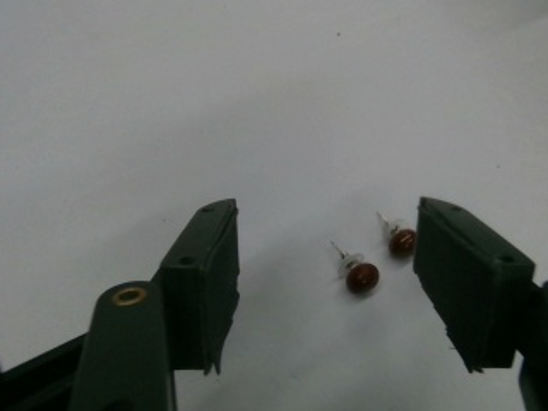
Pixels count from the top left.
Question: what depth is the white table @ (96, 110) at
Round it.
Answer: The camera is 16 cm from the white table @ (96, 110).

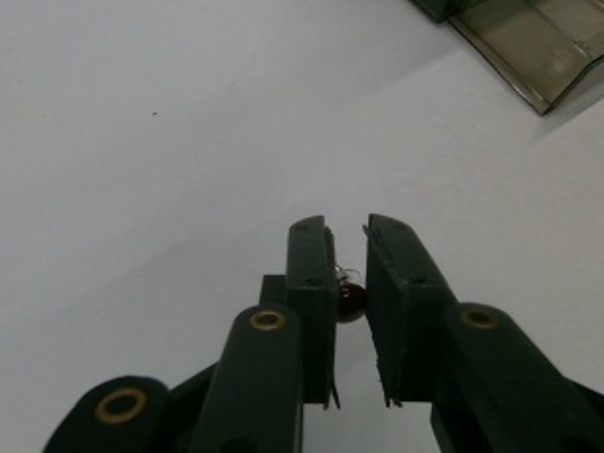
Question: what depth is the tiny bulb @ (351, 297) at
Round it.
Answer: The camera is 9 cm from the tiny bulb @ (351, 297).

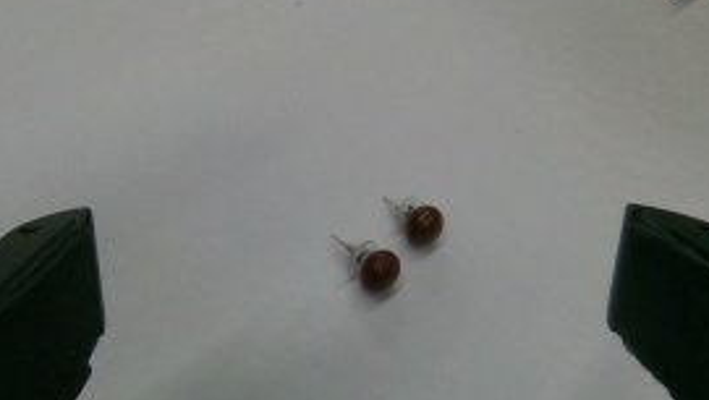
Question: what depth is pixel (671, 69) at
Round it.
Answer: The camera is 23 cm from pixel (671, 69).

